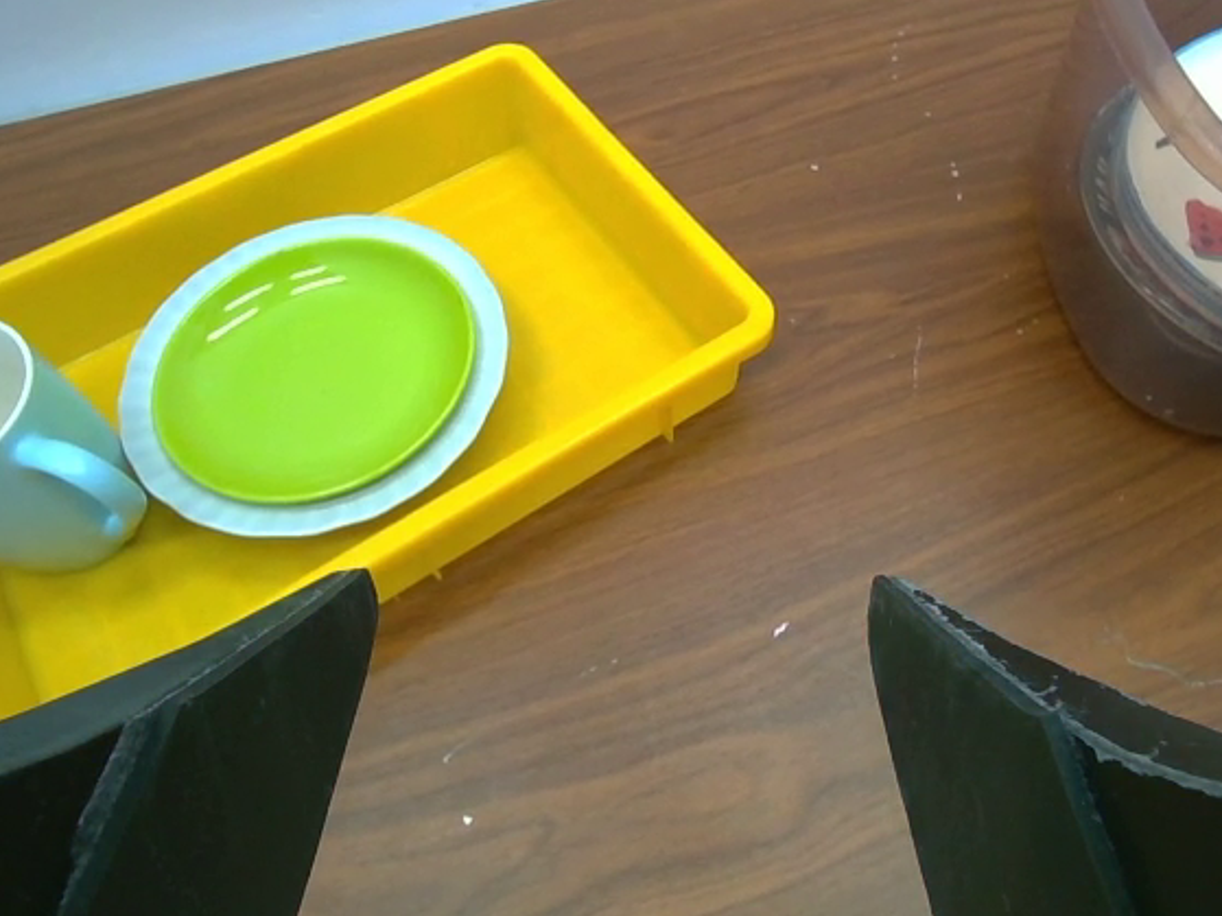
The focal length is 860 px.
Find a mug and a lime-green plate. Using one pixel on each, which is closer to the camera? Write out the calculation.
Mug: at (47, 497), depth ≈ 33.1 cm
Lime-green plate: at (318, 366), depth ≈ 40.4 cm
Comparison: 33.1 < 40.4
Answer: mug
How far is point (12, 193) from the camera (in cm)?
51.3
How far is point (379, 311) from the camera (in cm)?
41.8
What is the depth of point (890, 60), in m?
0.55
